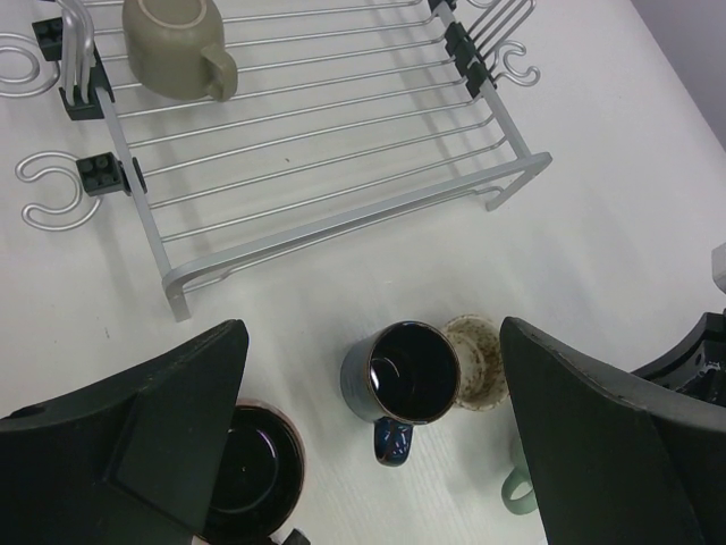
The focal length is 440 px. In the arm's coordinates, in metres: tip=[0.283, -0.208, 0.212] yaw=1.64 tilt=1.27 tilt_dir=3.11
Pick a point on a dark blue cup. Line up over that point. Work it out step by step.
Dark blue cup: at (402, 374)
Where the gripper would land: (288, 393)
Offset right in the image ~ 0.075 m
Offset up in the image ~ 0.013 m
Image right, in the arm's axes = (cos(yaw), sin(yaw)) = (cos(1.64), sin(1.64)) = (-0.069, 0.998)
Image up, in the arm's axes = (-sin(yaw), cos(yaw)) = (-0.998, -0.069)
Move = offset right * image right + offset up * image up = 0.075 * (-0.069, 0.998) + 0.013 * (-0.998, -0.069) = (-0.018, 0.074) m
Goal = tip + move = (0.283, -0.208) + (-0.018, 0.074) = (0.265, -0.134) m
Distance to move = sqrt((-0.018)**2 + 0.074**2) = 0.076 m
Lined up before moving (within 0.02 m)? 0.076 >= 0.02, so no
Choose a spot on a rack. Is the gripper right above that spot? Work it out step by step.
Rack: at (399, 133)
Where the gripper would land: (288, 393)
Offset right in the image ~ 0.087 m
Offset up in the image ~ 0.246 m
Image right, in the arm's axes = (cos(yaw), sin(yaw)) = (cos(1.64), sin(1.64)) = (-0.069, 0.998)
Image up, in the arm's axes = (-sin(yaw), cos(yaw)) = (-0.998, -0.069)
Move = offset right * image right + offset up * image up = 0.087 * (-0.069, 0.998) + 0.246 * (-0.998, -0.069) = (-0.252, 0.070) m
Goal = tip + move = (0.283, -0.208) + (-0.252, 0.070) = (0.031, -0.138) m
Distance to move = sqrt((-0.252)**2 + 0.070**2) = 0.262 m
Lined up (within 0.02 m)? 0.262 >= 0.02, so no
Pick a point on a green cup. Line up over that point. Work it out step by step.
Green cup: at (525, 504)
Where the gripper would land: (288, 393)
Offset right in the image ~ 0.173 m
Offset up in the image ~ -0.075 m
Image right, in the arm's axes = (cos(yaw), sin(yaw)) = (cos(1.64), sin(1.64)) = (-0.069, 0.998)
Image up, in the arm's axes = (-sin(yaw), cos(yaw)) = (-0.998, -0.069)
Move = offset right * image right + offset up * image up = 0.173 * (-0.069, 0.998) + (-0.075) * (-0.998, -0.069) = (0.063, 0.178) m
Goal = tip + move = (0.283, -0.208) + (0.063, 0.178) = (0.346, -0.030) m
Distance to move = sqrt(0.063**2 + 0.178**2) = 0.189 m
Lined up before moving (within 0.02 m)? 0.189 >= 0.02, so no
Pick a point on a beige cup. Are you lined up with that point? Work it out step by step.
Beige cup: at (179, 59)
Where the gripper would land: (288, 393)
Offset right in the image ~ -0.098 m
Offset up in the image ~ 0.193 m
Image right, in the arm's axes = (cos(yaw), sin(yaw)) = (cos(1.64), sin(1.64)) = (-0.069, 0.998)
Image up, in the arm's axes = (-sin(yaw), cos(yaw)) = (-0.998, -0.069)
Move = offset right * image right + offset up * image up = -0.098 * (-0.069, 0.998) + 0.193 * (-0.998, -0.069) = (-0.186, -0.111) m
Goal = tip + move = (0.283, -0.208) + (-0.186, -0.111) = (0.097, -0.319) m
Distance to move = sqrt((-0.186)**2 + (-0.111)**2) = 0.217 m
Lined up (within 0.02 m)? 0.217 >= 0.02, so no
